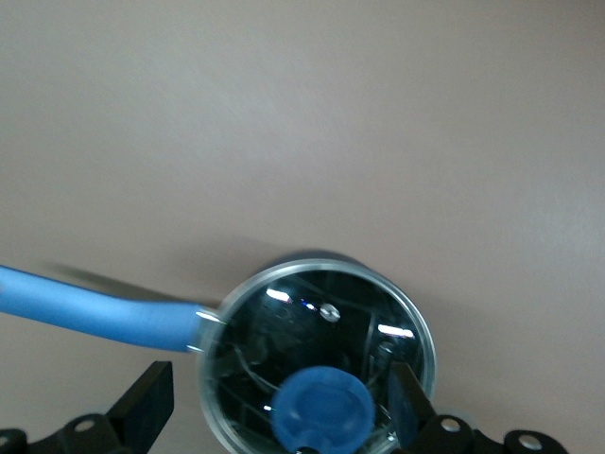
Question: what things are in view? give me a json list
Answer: ["round clear container", "blue tube or handle", "round blue piece", "black gripper fingers", "plain light surface"]

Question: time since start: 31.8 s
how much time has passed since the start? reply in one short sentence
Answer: 31.8 s have passed since the start.

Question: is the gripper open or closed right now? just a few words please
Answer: it's open

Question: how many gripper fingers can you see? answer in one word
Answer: two

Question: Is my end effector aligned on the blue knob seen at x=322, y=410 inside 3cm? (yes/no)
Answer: No

